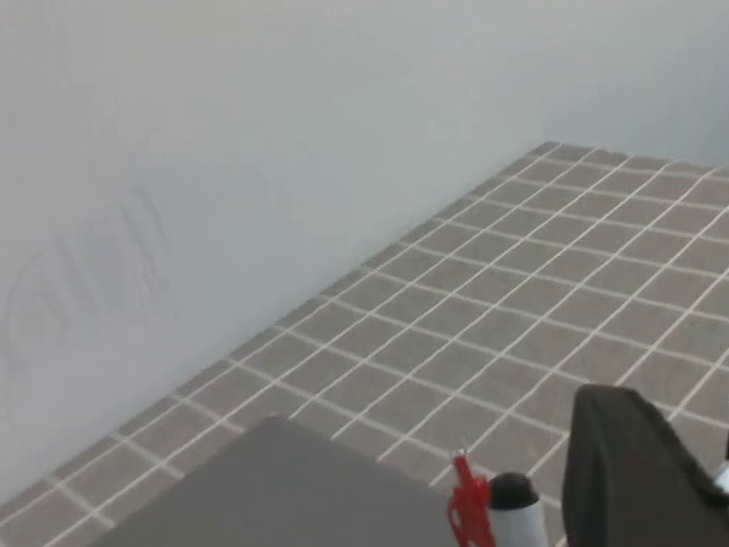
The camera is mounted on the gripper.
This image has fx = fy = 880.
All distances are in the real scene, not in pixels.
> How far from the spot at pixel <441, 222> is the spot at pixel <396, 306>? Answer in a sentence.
The 3D distance between the spot at pixel <396, 306> and the spot at pixel <441, 222> comes to 13.3 cm.
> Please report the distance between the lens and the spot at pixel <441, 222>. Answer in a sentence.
The spot at pixel <441, 222> lies at roughly 74.7 cm from the camera.
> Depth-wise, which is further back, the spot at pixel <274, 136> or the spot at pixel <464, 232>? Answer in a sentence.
Depth comparison of the spot at pixel <274, 136> and the spot at pixel <464, 232>: the farther is the spot at pixel <464, 232>.
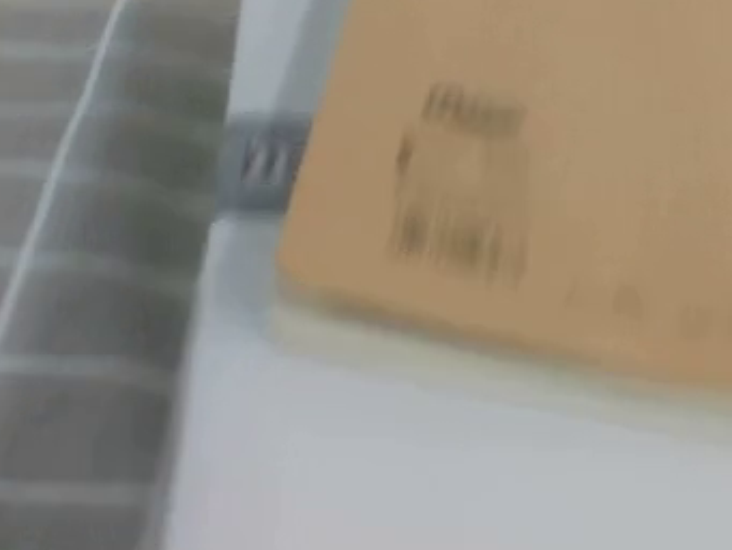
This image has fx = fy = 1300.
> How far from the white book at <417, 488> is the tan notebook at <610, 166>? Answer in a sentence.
The 3D distance between the tan notebook at <610, 166> and the white book at <417, 488> comes to 10.8 cm.
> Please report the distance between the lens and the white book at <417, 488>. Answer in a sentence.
The white book at <417, 488> lies at roughly 23.3 cm from the camera.
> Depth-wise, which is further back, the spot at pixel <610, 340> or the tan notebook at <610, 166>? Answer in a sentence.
Depth comparison of the spot at pixel <610, 340> and the tan notebook at <610, 166>: the farther is the tan notebook at <610, 166>.
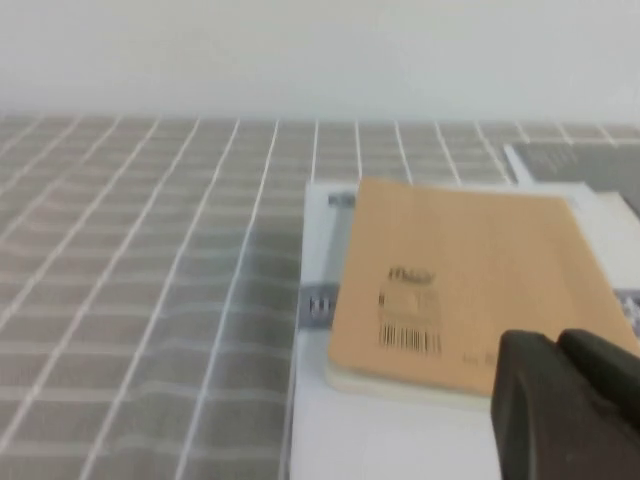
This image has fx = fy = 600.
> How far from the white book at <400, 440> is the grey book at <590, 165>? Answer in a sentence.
The 3D distance between the grey book at <590, 165> and the white book at <400, 440> comes to 48.8 cm.
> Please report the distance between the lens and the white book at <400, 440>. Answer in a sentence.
The white book at <400, 440> lies at roughly 24.1 cm from the camera.
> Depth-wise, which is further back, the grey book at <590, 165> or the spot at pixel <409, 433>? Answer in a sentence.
Depth comparison of the grey book at <590, 165> and the spot at pixel <409, 433>: the farther is the grey book at <590, 165>.
